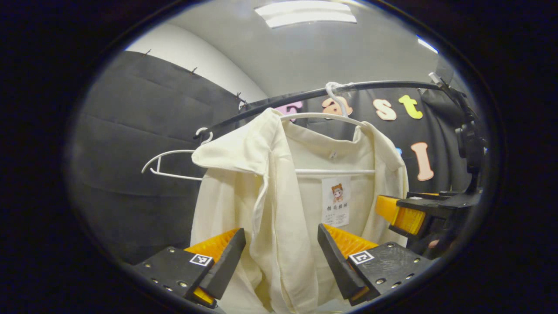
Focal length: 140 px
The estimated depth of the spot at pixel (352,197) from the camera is 7.7 inches.
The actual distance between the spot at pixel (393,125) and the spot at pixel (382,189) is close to 34.5 inches.
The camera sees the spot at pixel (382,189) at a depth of 7.3 inches.
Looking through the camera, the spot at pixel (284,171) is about 5.6 inches away.
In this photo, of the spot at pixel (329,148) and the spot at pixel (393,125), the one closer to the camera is the spot at pixel (329,148).
